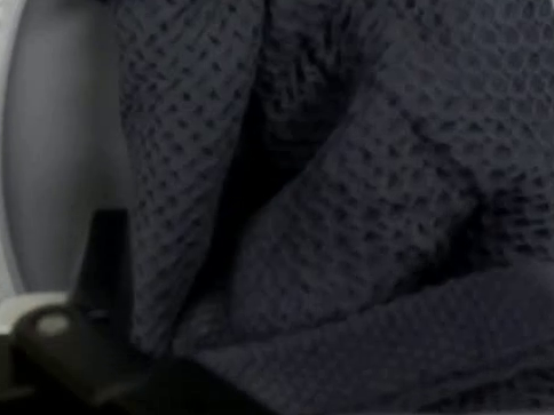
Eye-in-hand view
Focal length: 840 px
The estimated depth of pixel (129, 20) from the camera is 6.8 in.
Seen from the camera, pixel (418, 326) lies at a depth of 7.1 in.
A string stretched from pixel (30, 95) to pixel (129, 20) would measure 1.6 in.
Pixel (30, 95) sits 7.8 in from the camera.
